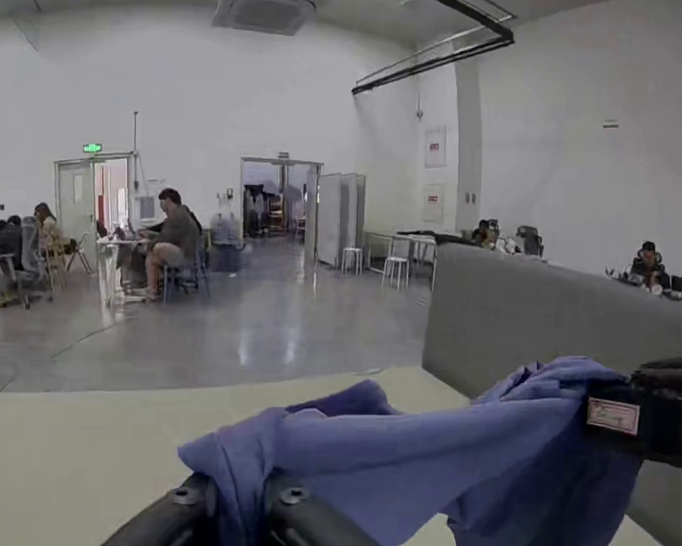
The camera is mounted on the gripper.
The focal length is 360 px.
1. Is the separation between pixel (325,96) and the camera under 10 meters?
yes
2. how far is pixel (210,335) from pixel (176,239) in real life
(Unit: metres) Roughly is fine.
~1.2 meters
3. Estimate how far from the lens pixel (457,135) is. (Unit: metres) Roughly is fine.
~7.4 meters
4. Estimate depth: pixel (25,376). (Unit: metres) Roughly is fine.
~1.7 meters
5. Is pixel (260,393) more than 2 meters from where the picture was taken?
no
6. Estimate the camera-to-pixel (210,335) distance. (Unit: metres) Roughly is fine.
~3.0 meters
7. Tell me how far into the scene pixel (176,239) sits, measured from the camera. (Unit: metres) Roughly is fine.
~3.6 meters
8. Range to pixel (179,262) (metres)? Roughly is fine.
~3.6 meters
